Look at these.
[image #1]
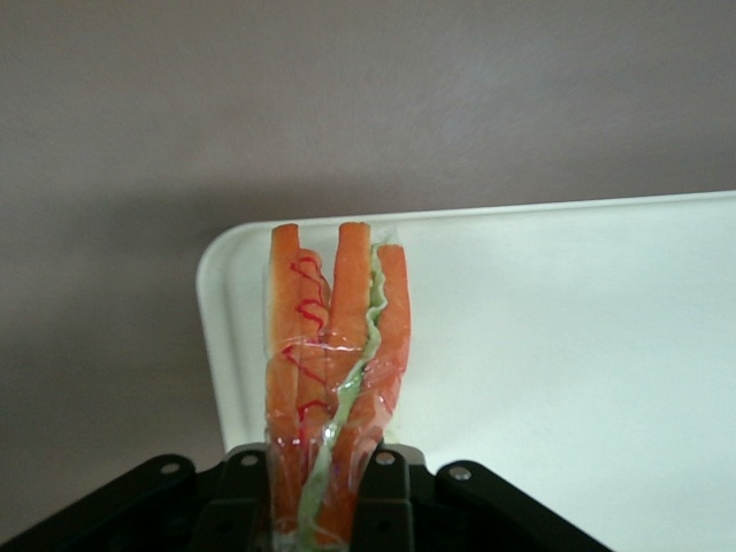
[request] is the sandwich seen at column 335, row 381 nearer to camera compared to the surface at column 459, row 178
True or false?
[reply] true
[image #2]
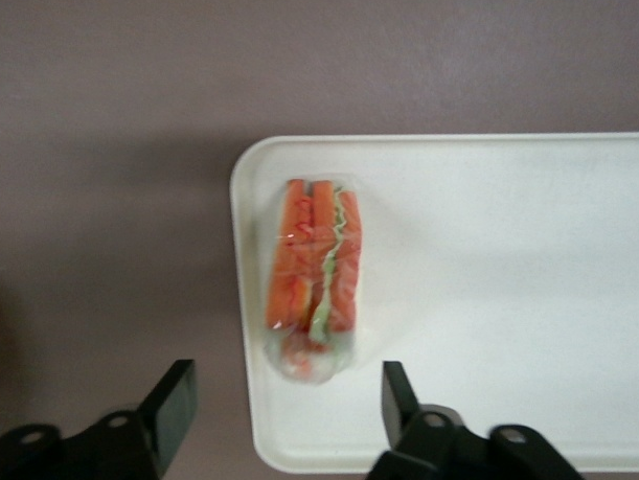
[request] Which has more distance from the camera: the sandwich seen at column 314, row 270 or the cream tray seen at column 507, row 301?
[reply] the cream tray
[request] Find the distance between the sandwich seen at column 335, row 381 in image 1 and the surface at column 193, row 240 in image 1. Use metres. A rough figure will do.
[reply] 0.16 metres
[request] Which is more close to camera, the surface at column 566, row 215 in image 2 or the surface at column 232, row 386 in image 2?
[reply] the surface at column 566, row 215 in image 2
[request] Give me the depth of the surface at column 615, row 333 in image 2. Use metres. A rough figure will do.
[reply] 0.30 metres
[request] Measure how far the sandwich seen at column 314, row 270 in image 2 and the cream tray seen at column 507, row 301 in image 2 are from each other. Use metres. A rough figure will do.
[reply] 0.16 metres
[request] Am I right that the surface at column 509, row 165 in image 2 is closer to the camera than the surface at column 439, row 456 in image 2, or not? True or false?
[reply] false
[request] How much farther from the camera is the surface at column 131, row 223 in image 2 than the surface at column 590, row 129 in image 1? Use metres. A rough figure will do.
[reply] 0.04 metres
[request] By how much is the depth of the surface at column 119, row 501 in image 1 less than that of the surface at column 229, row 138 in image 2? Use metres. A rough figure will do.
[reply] 0.16 metres
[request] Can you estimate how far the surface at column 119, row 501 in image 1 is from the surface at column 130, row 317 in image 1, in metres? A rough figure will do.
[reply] 0.17 metres
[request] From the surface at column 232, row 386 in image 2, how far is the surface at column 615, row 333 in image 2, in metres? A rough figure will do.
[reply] 0.29 metres
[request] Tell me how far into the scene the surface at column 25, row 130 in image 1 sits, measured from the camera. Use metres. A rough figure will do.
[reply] 0.22 metres
